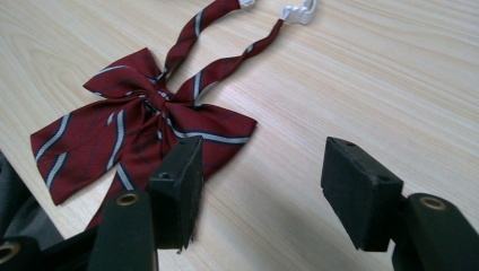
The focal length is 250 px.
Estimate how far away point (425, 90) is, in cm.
16.1
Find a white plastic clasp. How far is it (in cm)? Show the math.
Location: (299, 12)
Opposite edges: (281, 12), (313, 12)
Span in pixels = 313 − 281 = 32 px
Actual span ≈ 2.5 cm
Distance from the camera = focal length × actual span ÷ span in pixels = 250 × 2.5 ÷ 32 = 19.5 cm
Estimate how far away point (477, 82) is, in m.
0.158
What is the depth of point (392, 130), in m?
0.153
